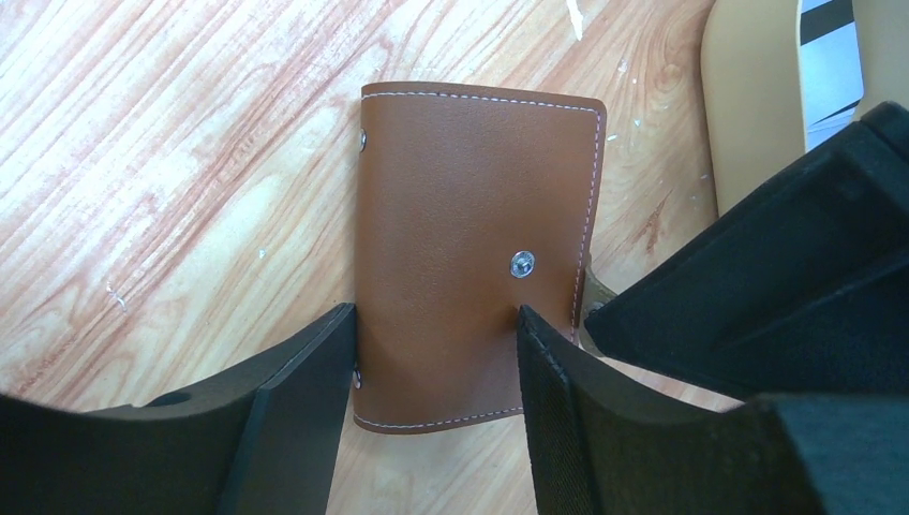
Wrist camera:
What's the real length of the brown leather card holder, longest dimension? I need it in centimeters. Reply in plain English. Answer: About 11 cm.
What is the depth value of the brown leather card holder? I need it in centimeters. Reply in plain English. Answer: It's roughly 14 cm from the lens.
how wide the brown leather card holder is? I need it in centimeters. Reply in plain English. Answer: I'd say 8 cm.
